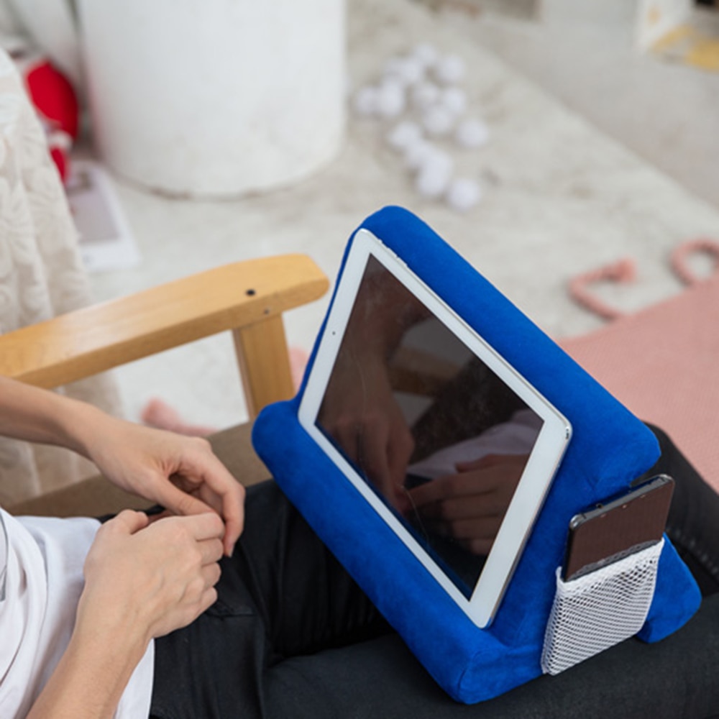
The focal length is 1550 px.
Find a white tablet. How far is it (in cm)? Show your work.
Location: (431, 428)
Endpoints: (348, 258), (509, 577)
Size in the image = √((509 − 348)² + (577 − 258)²) = 357 px
Actual size ≈ 22.5 cm
Distance = focal length × actual size ÷ size in the image = 1550 × 22.5 ÷ 357 = 97.7 cm
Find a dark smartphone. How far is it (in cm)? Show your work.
Location: (617, 528)
Endpoints: (564, 565), (672, 489)
Size in the image = √((672 − 564)² + (565 − 489)²) = 132 px
Actual size ≈ 7.6 cm
Distance = focal length × actual size ÷ size in the image = 1550 × 7.6 ÷ 132 = 89.2 cm
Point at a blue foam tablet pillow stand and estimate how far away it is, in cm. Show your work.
Location: (569, 491)
Endpoints: (411, 214), (523, 681)
Size in the image = √((523 − 411)² + (681 − 214)²) = 480 px
Actual size ≈ 29.5 cm
Distance = focal length × actual size ÷ size in the image = 1550 × 29.5 ÷ 480 = 95.3 cm
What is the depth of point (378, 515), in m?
1.038
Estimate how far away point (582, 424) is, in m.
0.876
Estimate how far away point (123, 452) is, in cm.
105.5
